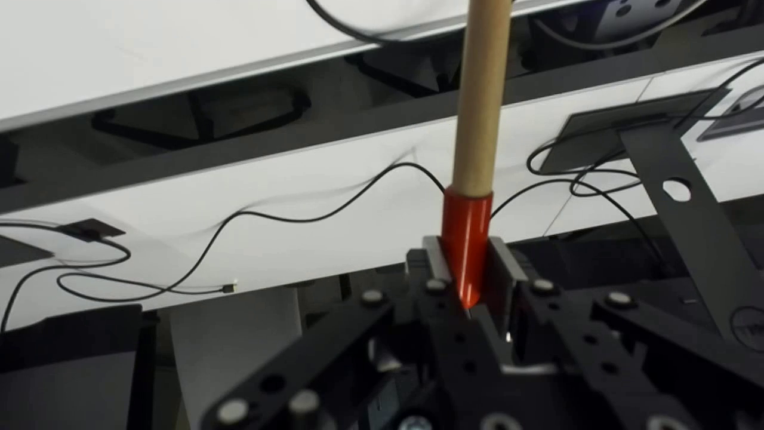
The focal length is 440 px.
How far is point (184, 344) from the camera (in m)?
1.57
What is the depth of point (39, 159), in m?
0.57
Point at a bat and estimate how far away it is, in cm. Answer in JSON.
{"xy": [480, 113], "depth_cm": 14.9}
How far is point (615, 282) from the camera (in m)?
0.63
